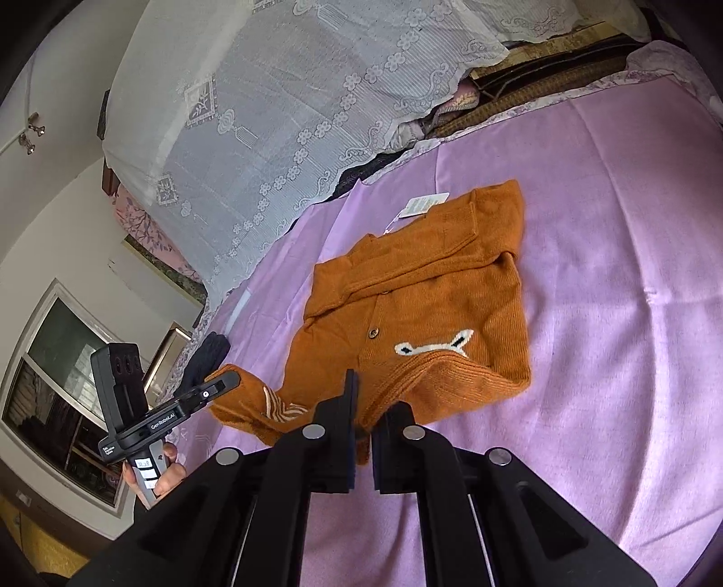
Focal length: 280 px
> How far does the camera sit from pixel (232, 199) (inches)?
33.2
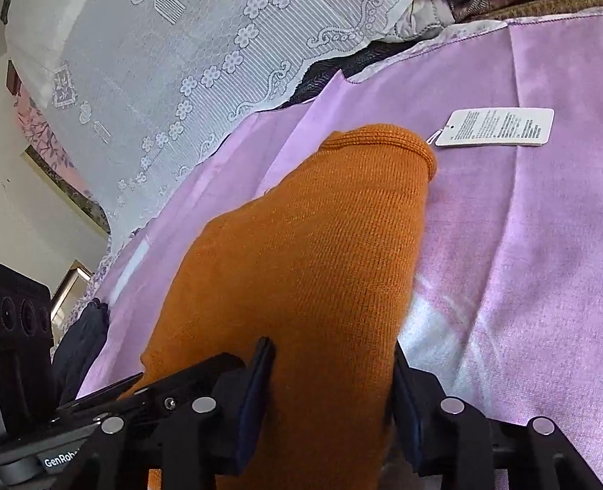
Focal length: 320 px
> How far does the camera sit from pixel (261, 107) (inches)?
22.4
